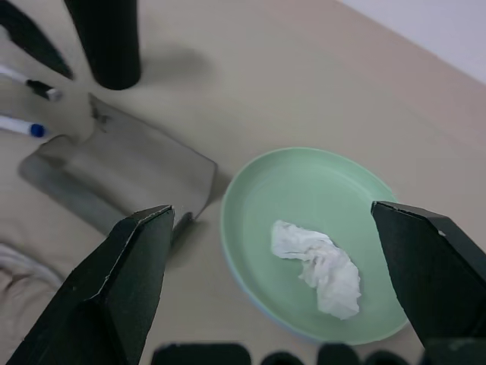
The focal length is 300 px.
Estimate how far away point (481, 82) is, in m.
0.51
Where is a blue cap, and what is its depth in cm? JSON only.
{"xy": [38, 131], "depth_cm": 26.7}
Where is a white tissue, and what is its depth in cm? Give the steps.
Location: (329, 271)
Edges: (284, 222), (357, 312)
Span in the image = sqrt((357 - 284)^2 + (312 - 222)^2) = 116 px
Physical span ≈ 9.6 cm
Depth = focal length * physical span / span in the image = 300 * 9.6 / 116 = 24.8 cm
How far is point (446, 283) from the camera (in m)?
0.07
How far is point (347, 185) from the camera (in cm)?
31.9
